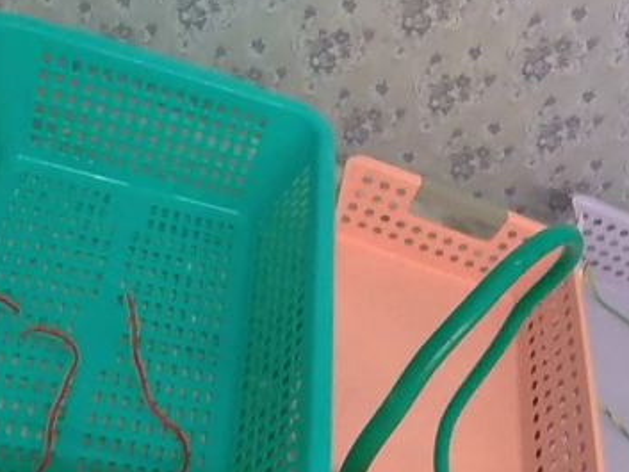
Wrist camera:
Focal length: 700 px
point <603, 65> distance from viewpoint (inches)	23.9
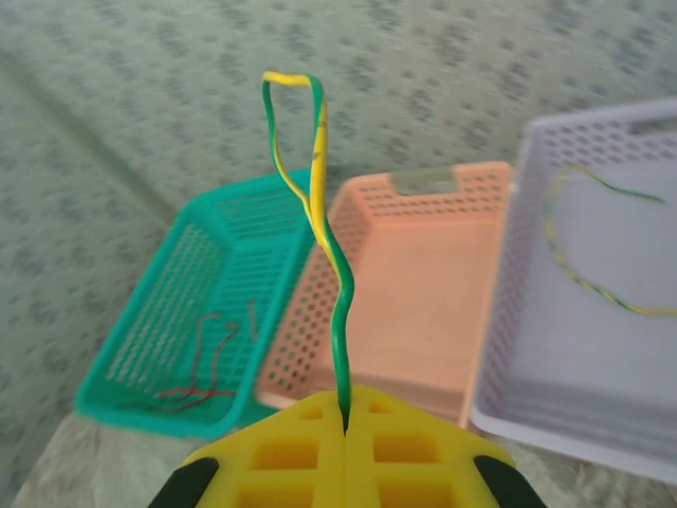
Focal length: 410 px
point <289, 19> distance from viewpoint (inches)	19.4
